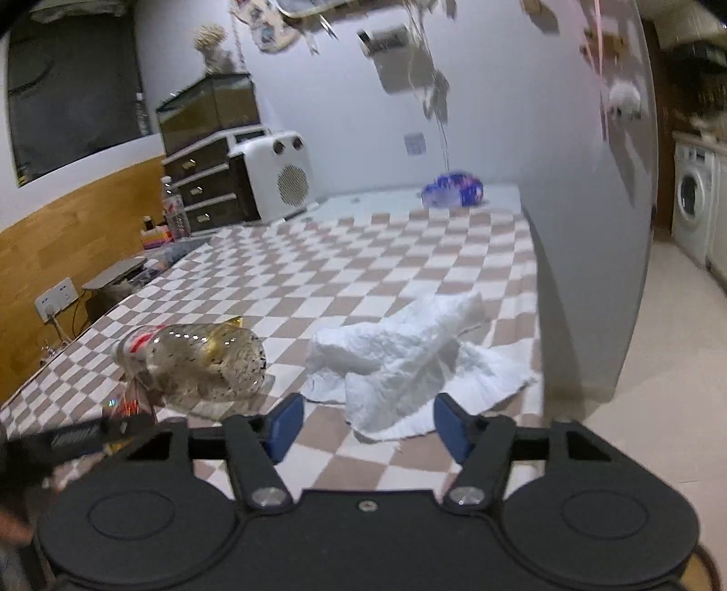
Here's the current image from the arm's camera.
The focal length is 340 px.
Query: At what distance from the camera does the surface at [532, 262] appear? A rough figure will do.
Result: Close to 38 centimeters.
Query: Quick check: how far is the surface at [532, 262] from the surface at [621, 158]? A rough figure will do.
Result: Just about 61 centimeters.
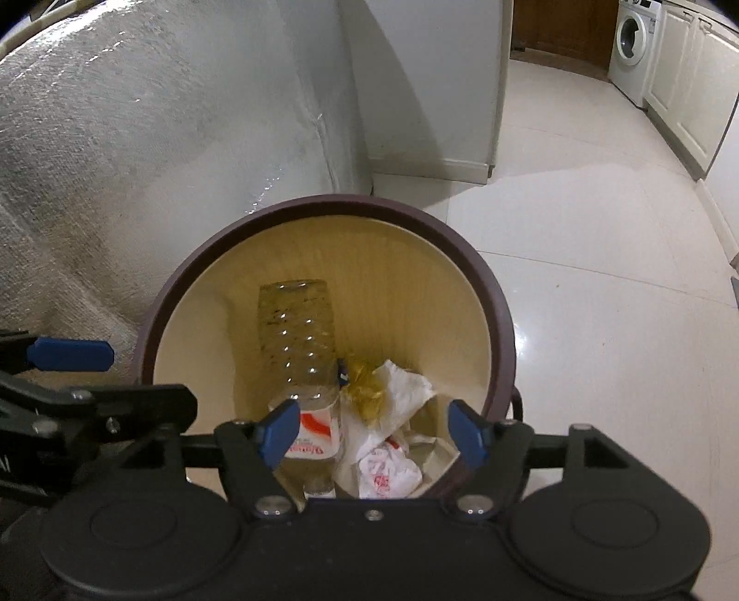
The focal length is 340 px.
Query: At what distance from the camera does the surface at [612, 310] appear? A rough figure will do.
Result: Close to 74 centimeters.
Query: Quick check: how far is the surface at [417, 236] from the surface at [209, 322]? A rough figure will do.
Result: Just about 18 centimeters.
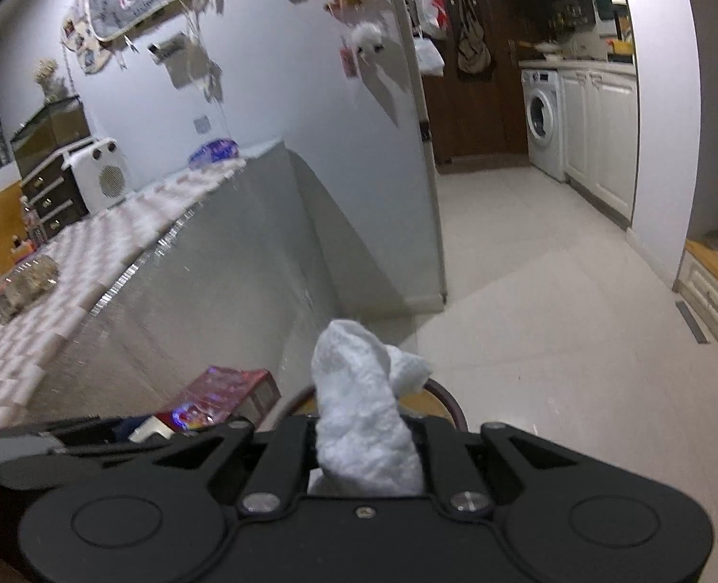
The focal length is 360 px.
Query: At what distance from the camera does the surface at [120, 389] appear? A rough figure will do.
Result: Close to 30 centimeters.
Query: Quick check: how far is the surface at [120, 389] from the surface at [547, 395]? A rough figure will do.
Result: Just about 104 centimeters.
